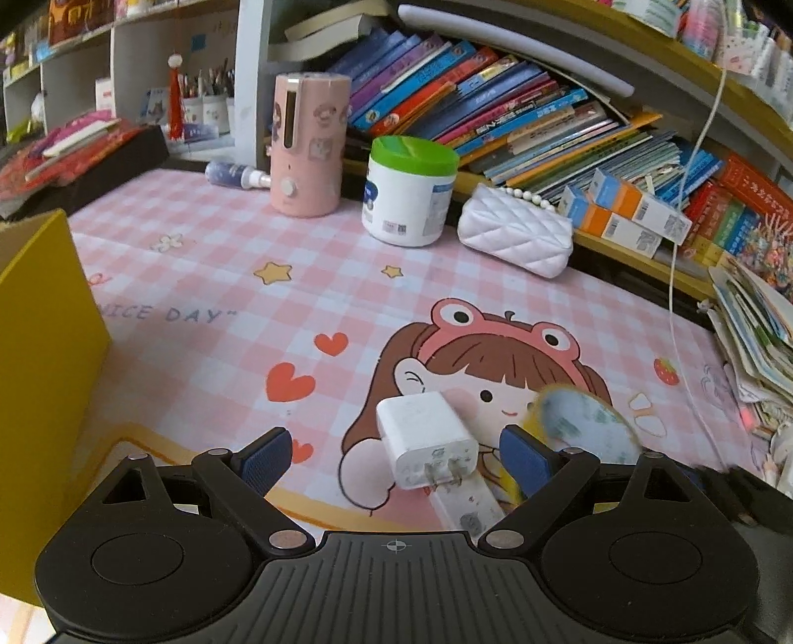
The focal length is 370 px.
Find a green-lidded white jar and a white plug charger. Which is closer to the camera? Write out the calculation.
Green-lidded white jar: at (408, 191), depth ≈ 33.4 cm
White plug charger: at (425, 445), depth ≈ 17.6 cm
Comparison: 17.6 < 33.4
Closer: white plug charger
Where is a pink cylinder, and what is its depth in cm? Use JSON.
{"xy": [308, 143], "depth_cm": 33.5}
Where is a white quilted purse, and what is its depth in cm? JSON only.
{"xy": [516, 236], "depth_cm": 35.5}
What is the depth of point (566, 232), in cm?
35.8
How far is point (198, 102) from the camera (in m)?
0.55
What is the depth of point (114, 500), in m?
0.07
